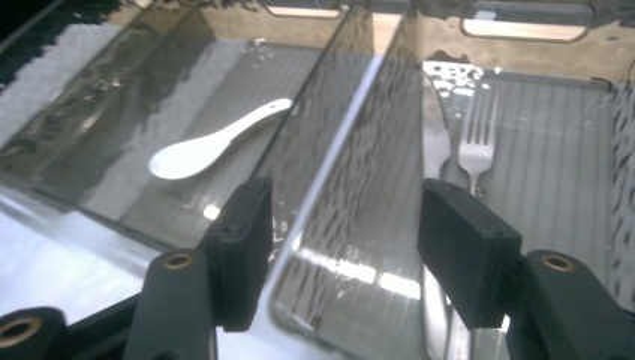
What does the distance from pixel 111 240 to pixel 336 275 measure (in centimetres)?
19.4

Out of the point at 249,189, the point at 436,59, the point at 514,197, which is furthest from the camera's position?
the point at 436,59

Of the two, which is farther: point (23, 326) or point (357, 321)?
point (357, 321)

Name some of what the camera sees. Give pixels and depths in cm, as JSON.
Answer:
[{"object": "knife", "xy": [435, 128], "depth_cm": 25.7}, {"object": "fork", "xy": [476, 146], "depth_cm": 24.4}]

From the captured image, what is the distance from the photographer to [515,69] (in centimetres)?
27.3

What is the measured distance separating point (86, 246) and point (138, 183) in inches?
2.62

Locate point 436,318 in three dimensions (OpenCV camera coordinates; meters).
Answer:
(0.068, 0.079, 0.184)

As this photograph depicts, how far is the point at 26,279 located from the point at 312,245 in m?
0.264

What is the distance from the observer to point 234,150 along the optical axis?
0.292 m

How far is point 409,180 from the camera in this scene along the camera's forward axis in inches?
9.50

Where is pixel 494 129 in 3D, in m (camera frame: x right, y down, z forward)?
(0.137, -0.039, 0.249)

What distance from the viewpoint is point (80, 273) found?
261 millimetres

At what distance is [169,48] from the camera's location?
0.285 m

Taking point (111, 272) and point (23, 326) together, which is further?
point (111, 272)

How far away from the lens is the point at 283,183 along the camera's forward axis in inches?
8.32

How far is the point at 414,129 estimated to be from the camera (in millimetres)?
266

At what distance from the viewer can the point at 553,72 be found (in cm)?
26.1

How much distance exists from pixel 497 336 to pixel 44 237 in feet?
1.187
